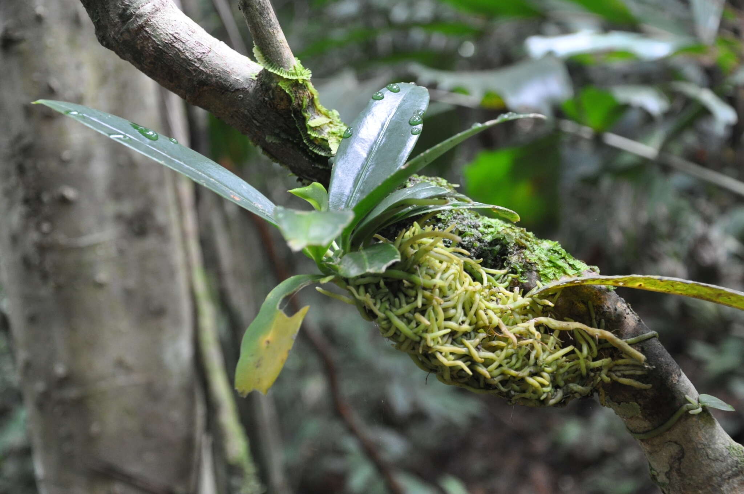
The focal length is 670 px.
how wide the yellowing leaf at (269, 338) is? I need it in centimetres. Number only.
2.0
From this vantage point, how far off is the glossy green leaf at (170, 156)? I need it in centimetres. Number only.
29.7
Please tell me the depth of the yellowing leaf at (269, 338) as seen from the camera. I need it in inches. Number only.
11.6
